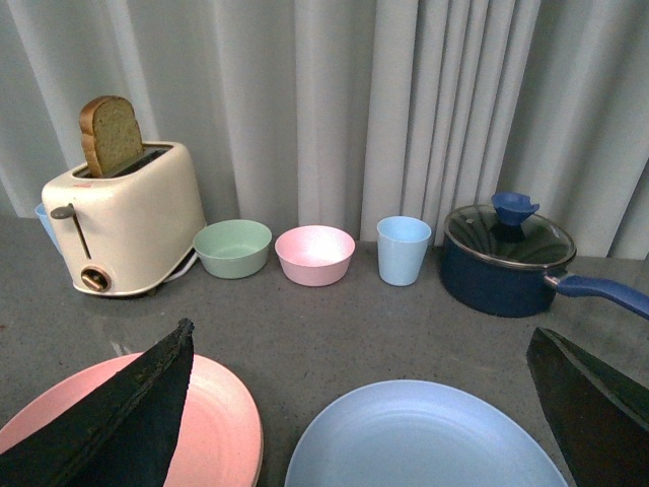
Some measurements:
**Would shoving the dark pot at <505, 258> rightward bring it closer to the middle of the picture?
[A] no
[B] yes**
[A]

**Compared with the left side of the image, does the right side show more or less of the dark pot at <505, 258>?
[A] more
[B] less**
[A]

